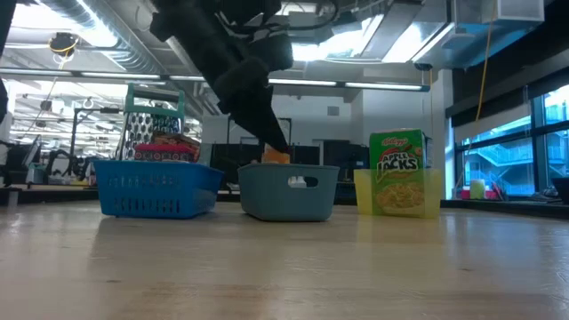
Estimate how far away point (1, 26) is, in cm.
39.1
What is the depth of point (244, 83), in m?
0.274
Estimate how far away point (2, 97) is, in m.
0.395
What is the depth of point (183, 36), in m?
0.337
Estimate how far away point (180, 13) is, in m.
0.329
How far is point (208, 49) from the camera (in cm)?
33.3
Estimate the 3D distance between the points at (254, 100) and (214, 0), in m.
0.132
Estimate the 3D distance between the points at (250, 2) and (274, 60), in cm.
7.3
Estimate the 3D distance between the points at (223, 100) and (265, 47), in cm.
10.8
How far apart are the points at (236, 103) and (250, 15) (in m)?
0.107
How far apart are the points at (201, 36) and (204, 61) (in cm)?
2.7
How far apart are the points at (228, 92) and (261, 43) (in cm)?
10.5
